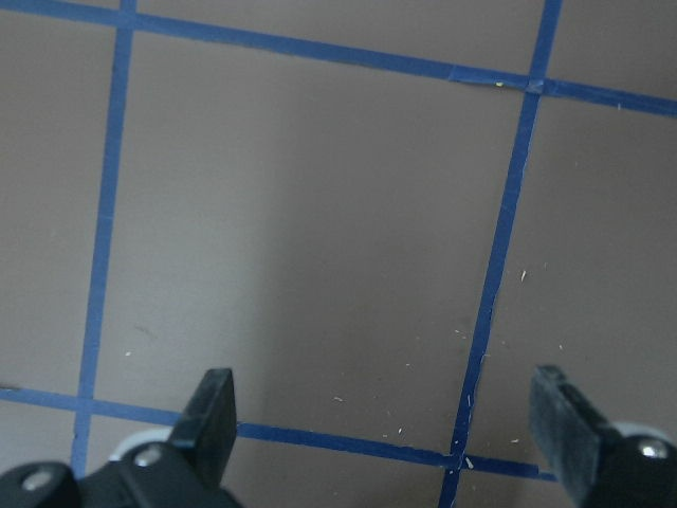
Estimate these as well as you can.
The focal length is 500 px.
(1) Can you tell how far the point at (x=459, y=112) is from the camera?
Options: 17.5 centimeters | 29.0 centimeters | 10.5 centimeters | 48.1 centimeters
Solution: 29.0 centimeters
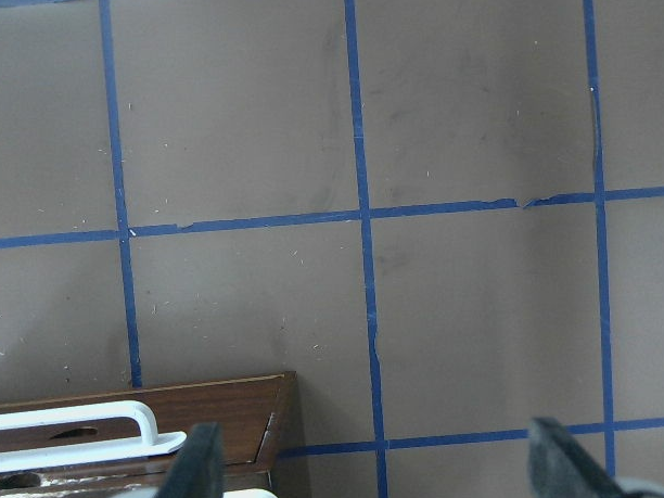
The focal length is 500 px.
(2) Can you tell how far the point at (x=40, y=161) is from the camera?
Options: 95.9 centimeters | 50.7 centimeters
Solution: 50.7 centimeters
